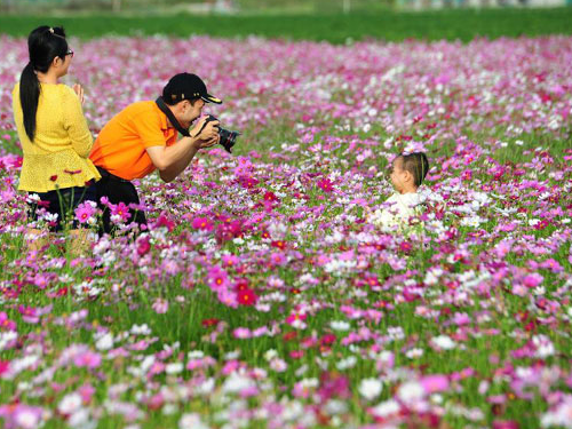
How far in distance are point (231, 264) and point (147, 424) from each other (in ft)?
4.11

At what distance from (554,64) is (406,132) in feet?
21.3

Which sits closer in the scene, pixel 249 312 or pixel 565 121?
pixel 249 312

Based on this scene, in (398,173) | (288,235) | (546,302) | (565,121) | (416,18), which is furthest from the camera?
(416,18)

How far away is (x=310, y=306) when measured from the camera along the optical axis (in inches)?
133

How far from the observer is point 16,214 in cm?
468

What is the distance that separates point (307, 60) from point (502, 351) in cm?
1445

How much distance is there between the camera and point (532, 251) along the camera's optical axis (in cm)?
398

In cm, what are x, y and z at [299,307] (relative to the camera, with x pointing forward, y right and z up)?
(333, 7, -46)

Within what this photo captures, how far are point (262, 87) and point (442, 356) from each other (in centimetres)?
875

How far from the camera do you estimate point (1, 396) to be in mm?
2713

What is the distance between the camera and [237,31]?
97.6 feet

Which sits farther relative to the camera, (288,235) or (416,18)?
(416,18)

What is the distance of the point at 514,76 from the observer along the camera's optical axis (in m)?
11.8

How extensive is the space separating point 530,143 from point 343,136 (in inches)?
85.5

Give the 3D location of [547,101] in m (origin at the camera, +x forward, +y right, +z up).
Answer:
(9.22, 3.60, 1.56)

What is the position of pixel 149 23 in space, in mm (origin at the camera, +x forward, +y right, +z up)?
(33391, -6910, 9655)

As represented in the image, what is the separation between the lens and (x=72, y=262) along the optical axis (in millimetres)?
3750

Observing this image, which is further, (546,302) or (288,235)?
(288,235)

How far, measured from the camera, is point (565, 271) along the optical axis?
3.89 metres

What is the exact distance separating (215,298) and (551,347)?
5.44 feet

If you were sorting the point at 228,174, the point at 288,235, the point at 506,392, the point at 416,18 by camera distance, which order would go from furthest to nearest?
the point at 416,18
the point at 228,174
the point at 288,235
the point at 506,392

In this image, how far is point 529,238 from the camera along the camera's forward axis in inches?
170
